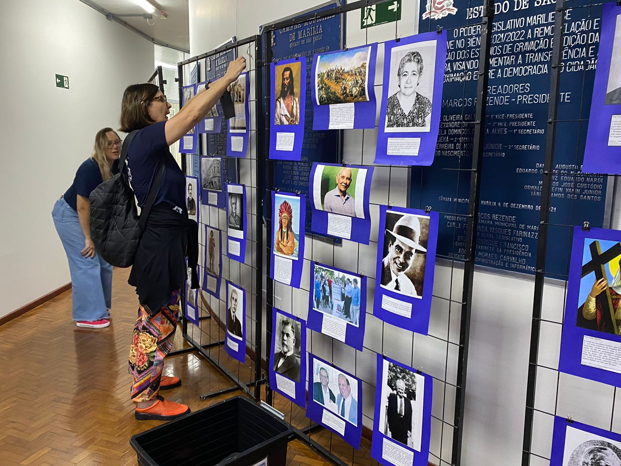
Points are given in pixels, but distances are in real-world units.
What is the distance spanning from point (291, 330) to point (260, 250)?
0.48 meters

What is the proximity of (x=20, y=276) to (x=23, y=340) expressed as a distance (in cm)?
94

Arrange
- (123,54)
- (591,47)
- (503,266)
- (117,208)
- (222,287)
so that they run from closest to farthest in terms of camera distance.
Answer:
(591,47)
(503,266)
(117,208)
(222,287)
(123,54)

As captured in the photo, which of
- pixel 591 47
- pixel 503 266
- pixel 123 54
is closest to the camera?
pixel 591 47

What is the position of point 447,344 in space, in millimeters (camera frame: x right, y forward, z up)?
(566, 2030, -459)

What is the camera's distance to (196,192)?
335 centimetres

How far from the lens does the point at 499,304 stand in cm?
186

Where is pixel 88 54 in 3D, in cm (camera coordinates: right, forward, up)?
(-278, 610, 224)

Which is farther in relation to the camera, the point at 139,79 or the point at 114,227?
the point at 139,79

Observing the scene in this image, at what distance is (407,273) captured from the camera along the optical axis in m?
1.72

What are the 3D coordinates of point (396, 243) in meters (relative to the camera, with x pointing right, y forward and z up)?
(0.31, 1.76, -0.04)

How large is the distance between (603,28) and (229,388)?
2.65 metres

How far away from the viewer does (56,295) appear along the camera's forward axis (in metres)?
5.29

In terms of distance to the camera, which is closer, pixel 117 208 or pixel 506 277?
pixel 506 277

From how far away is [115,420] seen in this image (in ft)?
9.00

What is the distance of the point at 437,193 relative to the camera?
195 cm

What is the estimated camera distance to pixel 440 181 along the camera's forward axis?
1.93m

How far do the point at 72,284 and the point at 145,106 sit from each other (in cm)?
232

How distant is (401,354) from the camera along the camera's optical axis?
7.45ft

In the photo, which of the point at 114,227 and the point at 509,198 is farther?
the point at 114,227

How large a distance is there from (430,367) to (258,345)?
0.98 meters

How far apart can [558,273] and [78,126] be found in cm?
575

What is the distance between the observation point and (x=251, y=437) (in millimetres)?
2194
